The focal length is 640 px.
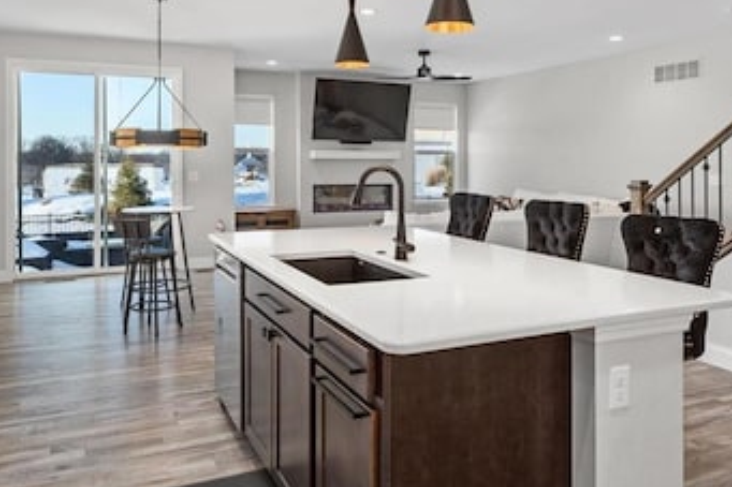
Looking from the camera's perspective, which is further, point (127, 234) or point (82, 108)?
point (82, 108)

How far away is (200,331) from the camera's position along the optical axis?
5.27 m

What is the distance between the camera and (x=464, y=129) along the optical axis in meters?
11.5

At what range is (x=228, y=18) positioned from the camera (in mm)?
6133

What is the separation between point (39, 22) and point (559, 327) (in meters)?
6.46

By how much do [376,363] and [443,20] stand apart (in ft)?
4.27

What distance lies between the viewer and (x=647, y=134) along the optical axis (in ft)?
25.3

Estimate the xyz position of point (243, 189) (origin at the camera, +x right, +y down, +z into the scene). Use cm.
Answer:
(-191, -87, 993)

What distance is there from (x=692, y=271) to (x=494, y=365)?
4.41 feet

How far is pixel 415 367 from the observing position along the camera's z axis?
1681 mm

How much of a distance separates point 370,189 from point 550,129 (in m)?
3.11

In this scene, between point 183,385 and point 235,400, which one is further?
point 183,385

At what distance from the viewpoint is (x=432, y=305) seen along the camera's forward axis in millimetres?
1935

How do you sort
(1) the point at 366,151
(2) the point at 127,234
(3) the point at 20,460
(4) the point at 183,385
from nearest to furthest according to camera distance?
1. (3) the point at 20,460
2. (4) the point at 183,385
3. (2) the point at 127,234
4. (1) the point at 366,151

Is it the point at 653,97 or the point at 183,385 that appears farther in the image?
the point at 653,97

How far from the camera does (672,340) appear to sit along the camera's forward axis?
1928 millimetres

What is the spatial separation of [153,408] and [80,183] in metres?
4.57

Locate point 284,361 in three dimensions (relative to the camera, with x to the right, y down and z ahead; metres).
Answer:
(-0.30, 0.43, 2.41)

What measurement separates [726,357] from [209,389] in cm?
332

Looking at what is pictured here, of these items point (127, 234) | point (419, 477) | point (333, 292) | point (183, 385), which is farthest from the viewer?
point (127, 234)

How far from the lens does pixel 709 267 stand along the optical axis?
2597 mm

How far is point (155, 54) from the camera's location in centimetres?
750

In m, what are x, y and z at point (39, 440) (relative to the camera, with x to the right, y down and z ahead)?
(-1.60, 0.95, 3.26)
